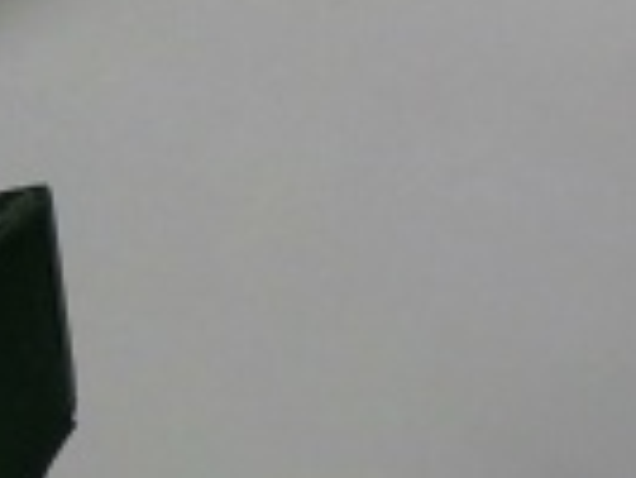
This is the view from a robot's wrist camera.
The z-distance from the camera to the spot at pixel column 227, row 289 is 31.4 cm.
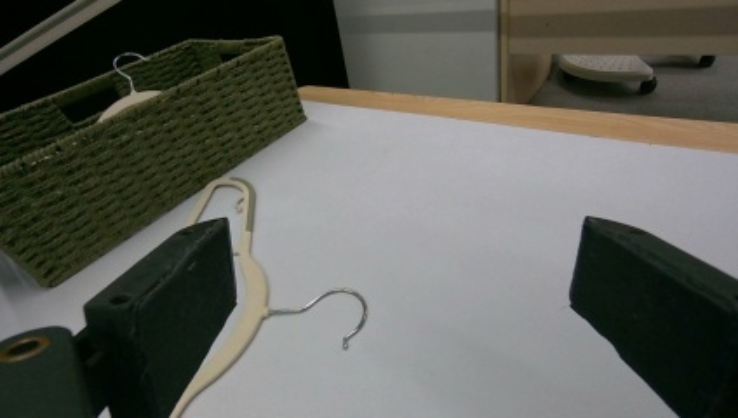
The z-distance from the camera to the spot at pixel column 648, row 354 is 7.4 cm.
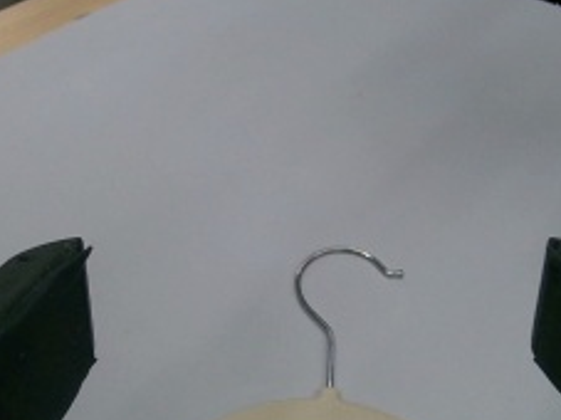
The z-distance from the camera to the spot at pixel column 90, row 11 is 46.3 cm.
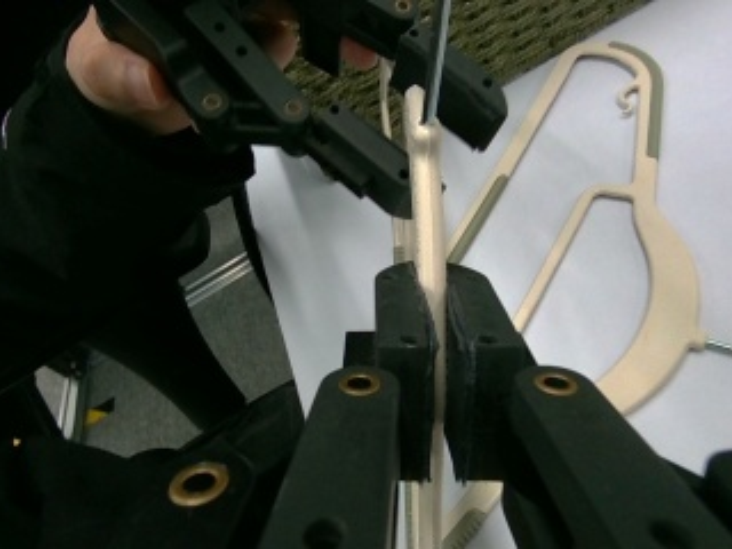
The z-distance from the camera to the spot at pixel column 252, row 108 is 13.8 cm.
